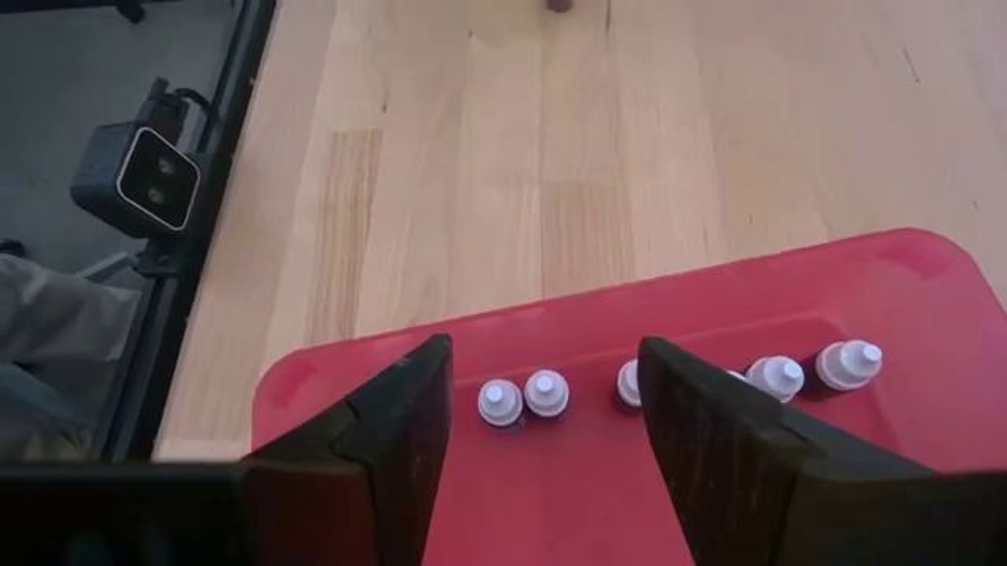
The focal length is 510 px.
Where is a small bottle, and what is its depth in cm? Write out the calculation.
Location: (847, 362)
Opposite edges: (848, 341), (848, 390)
Span in the image = 390 - 341 = 49 px
Physical span ~ 1.9 cm
Distance = focal length * physical span / span in the image = 510 * 1.9 / 49 = 19.8 cm
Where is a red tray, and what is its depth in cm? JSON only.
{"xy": [551, 496], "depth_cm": 21.8}
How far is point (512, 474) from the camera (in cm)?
22.4
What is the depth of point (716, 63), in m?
0.298
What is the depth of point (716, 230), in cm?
25.8
